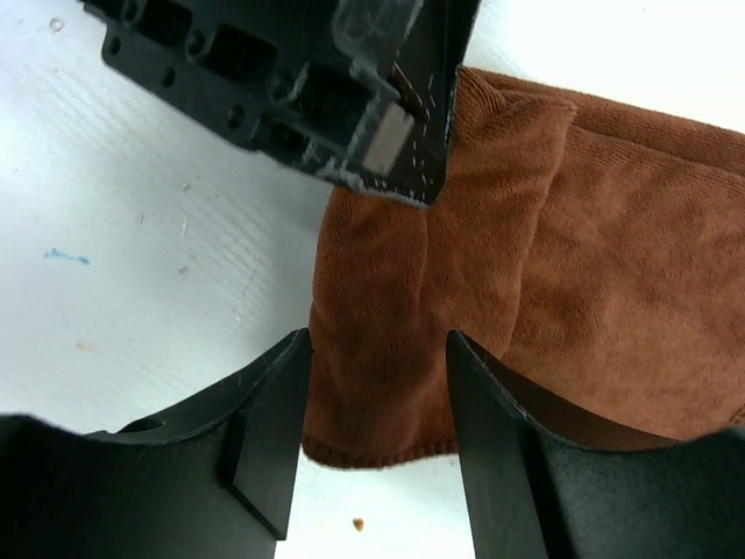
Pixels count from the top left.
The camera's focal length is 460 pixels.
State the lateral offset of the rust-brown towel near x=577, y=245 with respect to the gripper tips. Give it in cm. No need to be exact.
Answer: Probably 8 centimetres right.
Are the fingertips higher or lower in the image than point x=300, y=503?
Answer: In the image, the fingertips appear higher than point x=300, y=503.
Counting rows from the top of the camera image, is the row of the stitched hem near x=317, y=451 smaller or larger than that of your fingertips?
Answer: The row number is larger for the stitched hem near x=317, y=451.
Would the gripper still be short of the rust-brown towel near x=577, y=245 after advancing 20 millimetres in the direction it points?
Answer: Yes
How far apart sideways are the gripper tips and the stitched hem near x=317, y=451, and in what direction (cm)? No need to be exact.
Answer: Just about 2 centimetres left.
